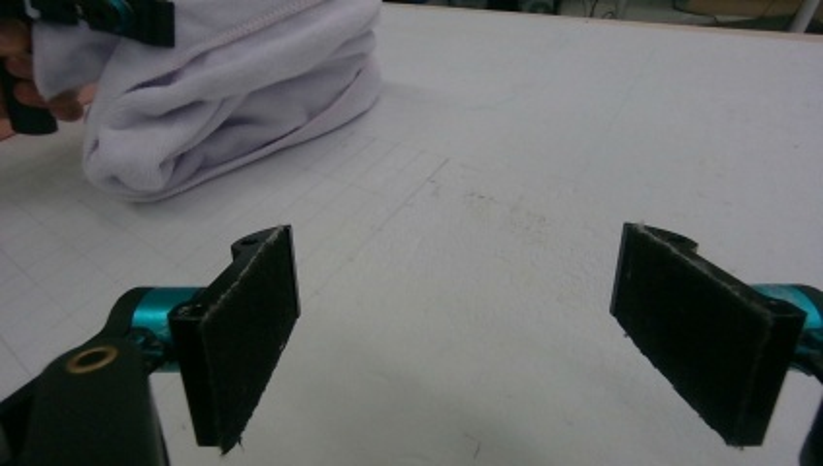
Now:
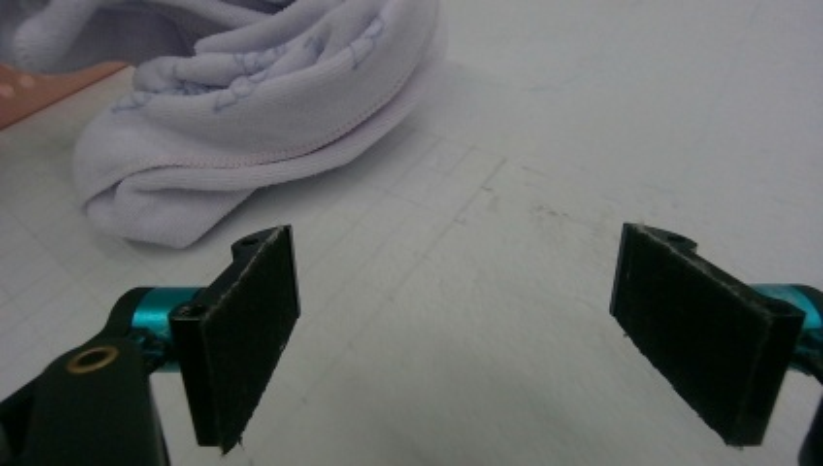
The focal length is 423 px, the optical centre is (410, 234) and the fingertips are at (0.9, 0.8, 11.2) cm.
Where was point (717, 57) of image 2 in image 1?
[620, 85]
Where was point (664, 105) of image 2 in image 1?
[576, 120]
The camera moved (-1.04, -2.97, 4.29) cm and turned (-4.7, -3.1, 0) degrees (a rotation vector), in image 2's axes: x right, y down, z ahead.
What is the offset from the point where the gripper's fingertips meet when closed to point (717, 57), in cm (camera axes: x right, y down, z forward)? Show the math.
Match in image 1: (620, 85)
Lens distortion: small
Without the rotation = (620, 85) rotated by (4.7, 3.1, 0) degrees = (657, 40)
Disparity in x = 657 − 717 = -60 px
Pixels from centre = 657 − 410 = 247 px
Depth = (focal length × move right − pixels from centre × move ahead) ÷ disparity = (423 × (-1.04) − 247 × 4.29) ÷ (-60) = (-439.92 − 1059.63) ÷ (-60) = -1499.55 ÷ (-60) = 25.0 cm
Right of the camera ≈ 18.4 cm
Down from the camera ≈ -10.6 cm
From the fingertips = (right, down, depth) − fingertips = (18.4, -10.6, 25.0) − (0.9, 0.8, 11.2) = (17.5, -11.4, 13.8) cm
If I closed now, would that point be between the fingertips? no
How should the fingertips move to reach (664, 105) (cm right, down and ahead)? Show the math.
Match in image 1: (576, 120)
Lens distortion: small
Without the rotation = (576, 120) rotated by (4.7, 3.1, 0) degrees = (608, 79)
Disparity in x = 608 − 664 = -56 px
Pixels from centre = 608 − 410 = 198 px
Depth = (focal length × move right − pixels from centre × move ahead) ÷ disparity = (423 × (-1.04) − 198 × 4.29) ÷ (-56) = (-439.92 − 849.42) ÷ (-56) = -1289.34 ÷ (-56) = 23.0 cm
Right of the camera ≈ 14.0 cm
Down from the camera ≈ -7.1 cm
From the fingertips = (right, down, depth) − fingertips = (14.0, -7.1, 23.0) − (0.9, 0.8, 11.2) = (13.1, -7.9, 11.8) cm
If I closed now, would that point be between the fingertips? no
